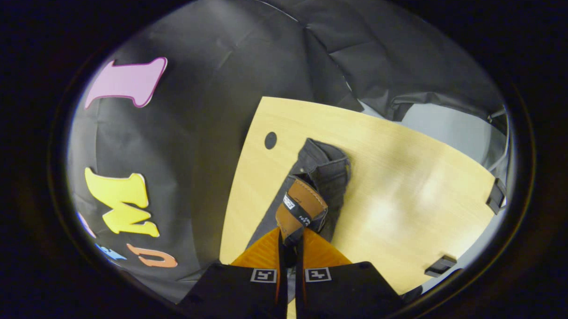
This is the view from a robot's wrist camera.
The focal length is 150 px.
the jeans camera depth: 27.3cm
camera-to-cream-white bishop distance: not visible
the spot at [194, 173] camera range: 43.9cm
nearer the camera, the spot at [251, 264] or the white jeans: not in the image
